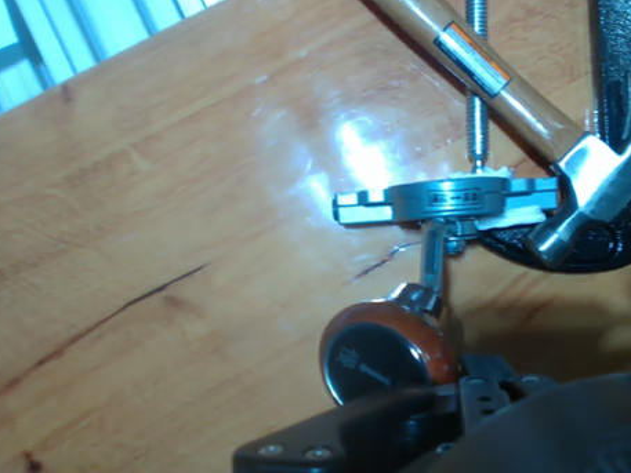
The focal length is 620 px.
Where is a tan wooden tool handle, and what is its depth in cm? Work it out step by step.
Location: (435, 18)
Opposite edges: (450, 69), (479, 38)
Span in the image = √((479 − 450)² + (69 − 38)²) = 42 px
True span ≈ 2.7 cm
Depth = focal length × true span / span in the image = 620 × 2.7 / 42 = 39.9 cm
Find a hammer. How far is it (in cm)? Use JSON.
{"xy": [601, 171], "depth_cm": 39.8}
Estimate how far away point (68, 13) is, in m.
0.463
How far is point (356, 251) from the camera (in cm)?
45.2
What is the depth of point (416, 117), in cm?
45.0
